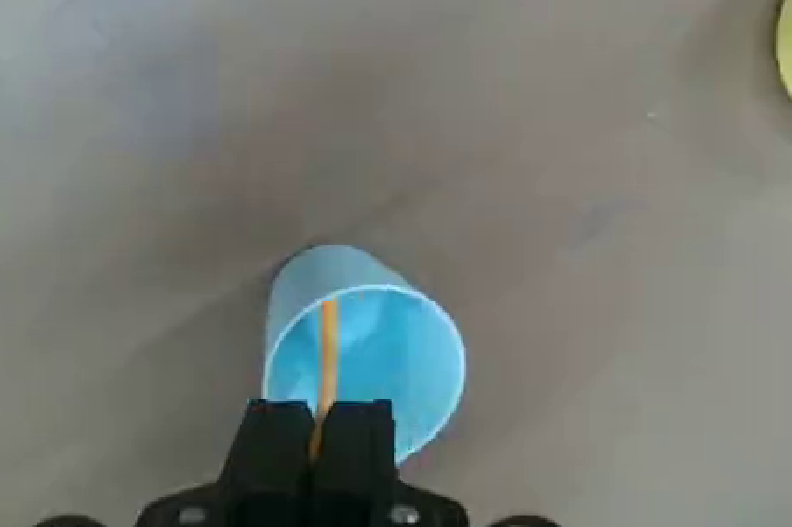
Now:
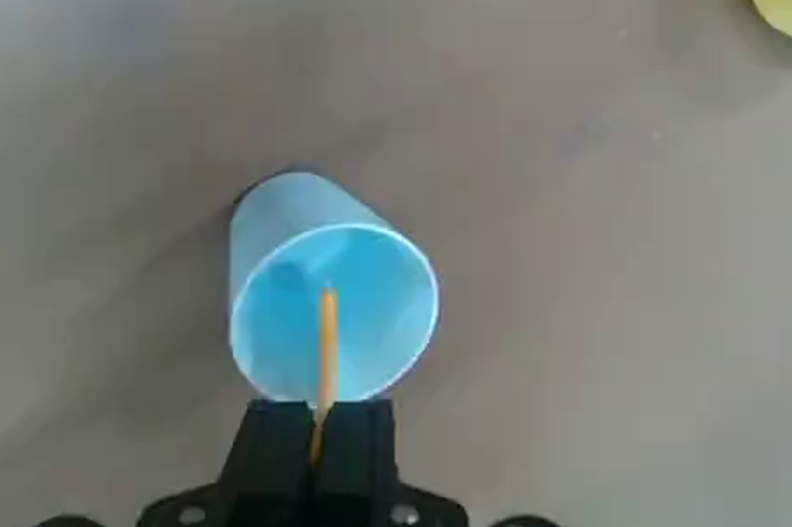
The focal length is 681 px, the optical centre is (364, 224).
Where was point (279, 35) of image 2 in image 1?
[318, 117]
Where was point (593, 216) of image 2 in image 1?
[621, 291]
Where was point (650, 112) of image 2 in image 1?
[681, 192]
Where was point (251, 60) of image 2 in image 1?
[291, 139]
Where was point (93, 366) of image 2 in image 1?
[131, 421]
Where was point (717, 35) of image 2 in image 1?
[748, 119]
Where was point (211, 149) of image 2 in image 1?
[250, 221]
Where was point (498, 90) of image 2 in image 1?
[527, 169]
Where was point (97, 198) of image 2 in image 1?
[142, 264]
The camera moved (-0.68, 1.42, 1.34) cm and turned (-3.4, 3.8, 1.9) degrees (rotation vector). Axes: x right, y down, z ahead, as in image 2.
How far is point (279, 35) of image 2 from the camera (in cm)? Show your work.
Match in image 1: (318, 117)
Lens distortion: small
With the camera's turn undone = (318, 117) rotated by (3.4, -3.8, -1.9) degrees = (267, 77)
Parallax in y = 77 - 35 = 42 px
Pixels from centre = 77 - 224 = -147 px
Depth = (focal length · move down - pixels from centre · move ahead) / parallax = (681 · 1.42 - (-147) · 1.34) / 42 = (967.02 - (-196.98)) / 42 = 1164 / 42 = 27.7 cm
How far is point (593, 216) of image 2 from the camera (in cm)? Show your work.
Match in image 1: (621, 291)
Lens distortion: small
With the camera's turn undone = (621, 291) rotated by (3.4, -3.8, -1.9) degrees = (571, 242)
Parallax in y = 242 - 216 = 26 px
Pixels from centre = 242 - 224 = 18 px
Depth = (focal length · move down - pixels from centre · move ahead) / parallax = (681 · 1.42 - 18 · 1.34) / 26 = (967.02 - 24.12) / 26 = 942.9 / 26 = 36.3 cm
